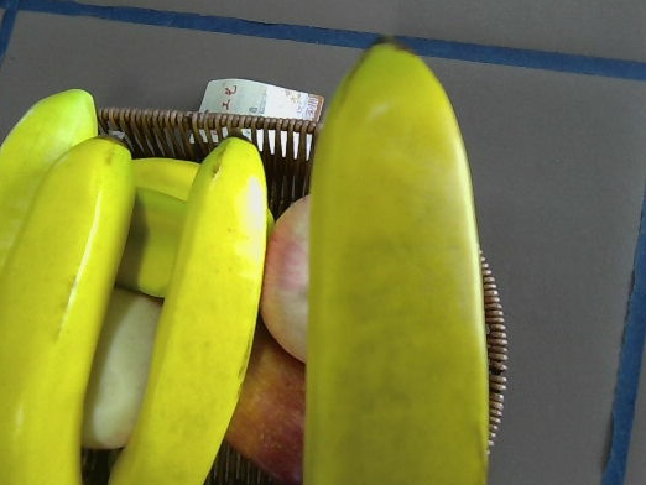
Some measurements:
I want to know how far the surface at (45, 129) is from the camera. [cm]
Roughly 27.2 cm from the viewpoint.
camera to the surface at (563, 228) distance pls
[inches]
It's about 12.0 in away.
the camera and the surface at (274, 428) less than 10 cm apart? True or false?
false
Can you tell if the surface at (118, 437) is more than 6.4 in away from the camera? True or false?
true
